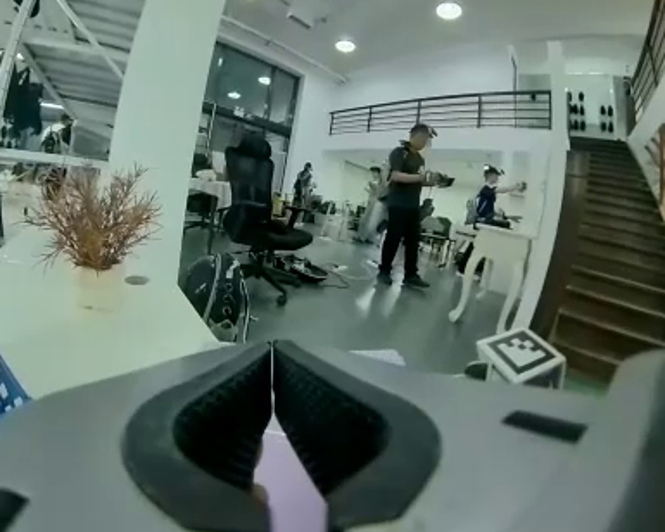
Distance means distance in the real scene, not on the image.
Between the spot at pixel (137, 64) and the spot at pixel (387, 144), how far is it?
Approximately 648cm.
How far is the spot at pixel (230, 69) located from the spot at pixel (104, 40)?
Approximately 556cm.
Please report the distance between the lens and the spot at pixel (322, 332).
Approximately 152cm.
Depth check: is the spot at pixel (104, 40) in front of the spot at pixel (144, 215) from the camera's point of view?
No.
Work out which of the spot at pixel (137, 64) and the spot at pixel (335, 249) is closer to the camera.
The spot at pixel (137, 64).
